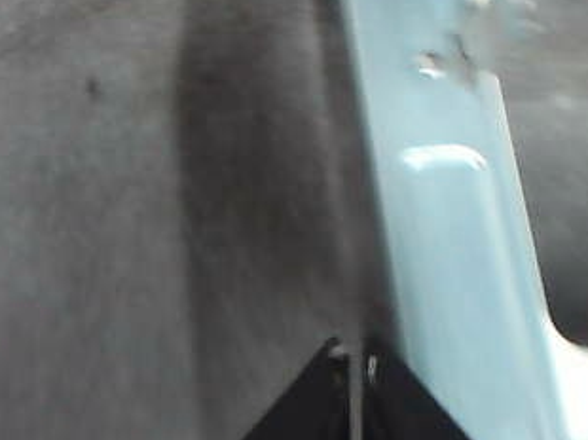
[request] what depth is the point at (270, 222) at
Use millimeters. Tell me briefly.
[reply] Approximately 215 mm.
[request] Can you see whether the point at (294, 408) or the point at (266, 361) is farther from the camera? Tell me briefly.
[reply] The point at (266, 361).
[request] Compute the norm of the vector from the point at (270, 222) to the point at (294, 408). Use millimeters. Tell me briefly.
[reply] Estimated: 119 mm.
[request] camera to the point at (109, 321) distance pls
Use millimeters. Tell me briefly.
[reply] Roughly 201 mm.
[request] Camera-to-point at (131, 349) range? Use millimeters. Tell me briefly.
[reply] About 201 mm.
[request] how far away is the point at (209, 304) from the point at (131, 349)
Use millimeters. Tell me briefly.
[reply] Estimated: 20 mm.
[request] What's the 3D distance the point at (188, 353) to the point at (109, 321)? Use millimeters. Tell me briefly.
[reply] roughly 19 mm
